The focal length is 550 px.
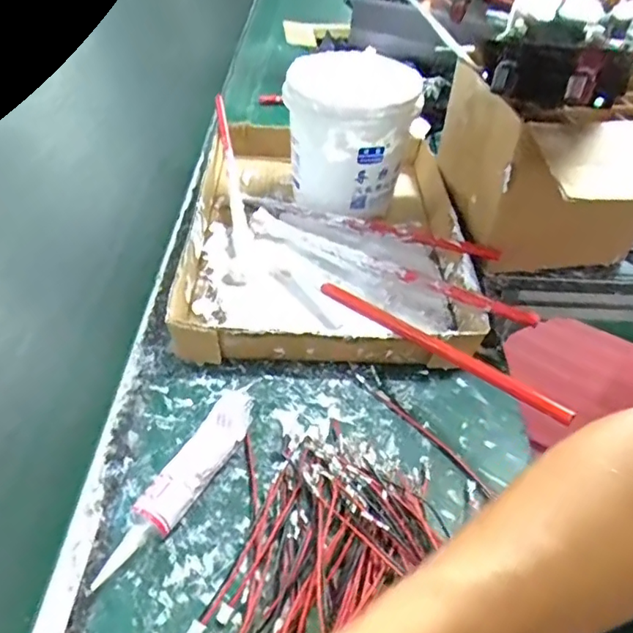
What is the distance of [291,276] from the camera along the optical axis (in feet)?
1.591

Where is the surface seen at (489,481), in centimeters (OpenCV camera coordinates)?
(11.0, 10.5, 35.3)

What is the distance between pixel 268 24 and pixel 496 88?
0.701m

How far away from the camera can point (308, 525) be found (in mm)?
323

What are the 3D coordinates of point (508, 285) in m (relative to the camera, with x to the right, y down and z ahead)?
(0.178, -0.029, 0.516)

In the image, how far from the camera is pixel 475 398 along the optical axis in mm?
403

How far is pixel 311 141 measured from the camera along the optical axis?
20.40 inches

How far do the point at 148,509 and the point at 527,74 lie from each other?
15.52 inches

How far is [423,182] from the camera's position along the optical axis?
61.8cm

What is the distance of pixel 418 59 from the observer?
2.469 feet

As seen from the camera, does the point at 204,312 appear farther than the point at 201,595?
Yes

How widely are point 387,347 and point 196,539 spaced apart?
183 mm

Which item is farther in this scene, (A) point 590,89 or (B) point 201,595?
(A) point 590,89

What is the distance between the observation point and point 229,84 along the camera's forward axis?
0.810 metres

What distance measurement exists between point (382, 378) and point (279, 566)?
6.09 inches

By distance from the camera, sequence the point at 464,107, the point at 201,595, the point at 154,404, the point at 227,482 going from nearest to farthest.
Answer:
the point at 201,595, the point at 227,482, the point at 154,404, the point at 464,107

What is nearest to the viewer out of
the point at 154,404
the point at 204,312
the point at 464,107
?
the point at 154,404

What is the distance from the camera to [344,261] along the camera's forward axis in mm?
494

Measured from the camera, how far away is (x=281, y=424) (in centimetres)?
38.0

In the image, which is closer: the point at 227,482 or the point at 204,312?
the point at 227,482

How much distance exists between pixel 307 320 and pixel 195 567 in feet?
0.681

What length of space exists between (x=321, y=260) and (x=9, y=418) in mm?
893

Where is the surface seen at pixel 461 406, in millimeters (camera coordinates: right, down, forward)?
(105, 65, 400)
